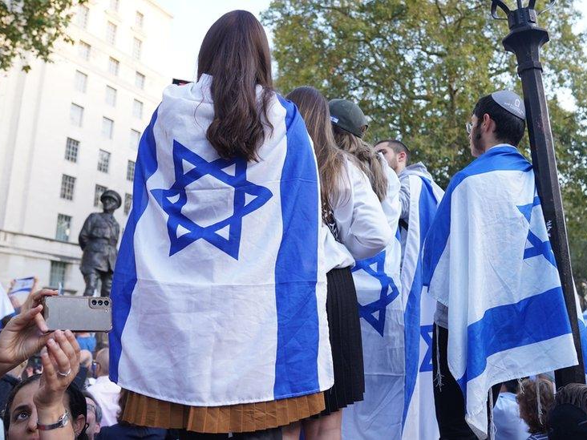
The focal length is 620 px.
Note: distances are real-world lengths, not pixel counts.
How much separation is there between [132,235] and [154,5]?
53.6m

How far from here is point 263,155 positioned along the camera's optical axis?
2167mm

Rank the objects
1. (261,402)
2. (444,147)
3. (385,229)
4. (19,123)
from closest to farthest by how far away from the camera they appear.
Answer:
(261,402) < (385,229) < (444,147) < (19,123)

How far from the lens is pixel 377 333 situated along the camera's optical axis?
336 centimetres

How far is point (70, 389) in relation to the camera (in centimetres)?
256

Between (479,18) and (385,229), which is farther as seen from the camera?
(479,18)

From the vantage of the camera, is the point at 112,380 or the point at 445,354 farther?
the point at 445,354

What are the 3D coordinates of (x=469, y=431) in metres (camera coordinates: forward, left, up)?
(2.95, -0.85, -1.02)

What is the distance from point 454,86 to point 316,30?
3.90 m

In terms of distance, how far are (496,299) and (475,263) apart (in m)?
0.20

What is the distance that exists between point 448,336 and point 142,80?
49.9 m

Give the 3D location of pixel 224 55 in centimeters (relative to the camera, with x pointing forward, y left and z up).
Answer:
(230, 25, 61)

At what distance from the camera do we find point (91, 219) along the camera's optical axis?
435 inches

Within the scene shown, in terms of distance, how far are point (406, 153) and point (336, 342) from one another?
2.80 m

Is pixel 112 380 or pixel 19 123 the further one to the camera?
pixel 19 123

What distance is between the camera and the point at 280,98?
231 centimetres

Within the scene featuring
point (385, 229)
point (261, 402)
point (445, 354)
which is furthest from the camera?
point (445, 354)

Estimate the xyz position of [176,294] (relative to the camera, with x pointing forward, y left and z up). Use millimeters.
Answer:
(2027, 381, -242)

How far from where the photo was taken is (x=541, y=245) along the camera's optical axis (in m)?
3.01

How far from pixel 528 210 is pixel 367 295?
95cm

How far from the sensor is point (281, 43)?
16.3m

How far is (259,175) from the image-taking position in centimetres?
215

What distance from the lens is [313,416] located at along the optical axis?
2145 millimetres
